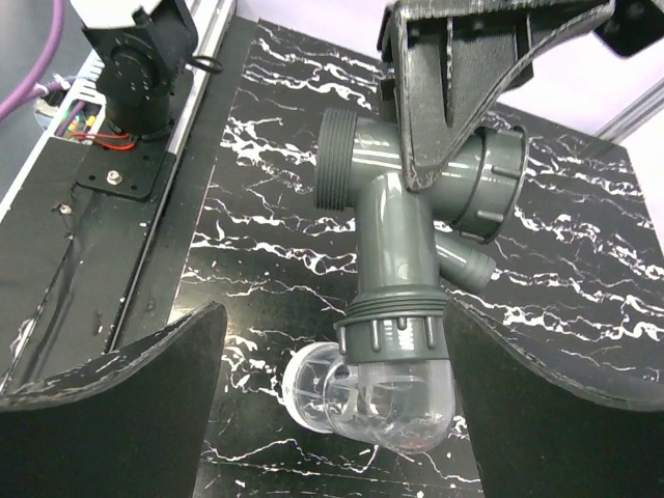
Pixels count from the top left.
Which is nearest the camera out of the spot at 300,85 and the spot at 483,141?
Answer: spot at 483,141
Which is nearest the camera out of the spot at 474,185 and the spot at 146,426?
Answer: spot at 146,426
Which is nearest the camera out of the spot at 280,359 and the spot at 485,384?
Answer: spot at 485,384
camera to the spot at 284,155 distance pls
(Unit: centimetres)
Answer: 50.3
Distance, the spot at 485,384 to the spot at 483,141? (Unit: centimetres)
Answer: 14.9
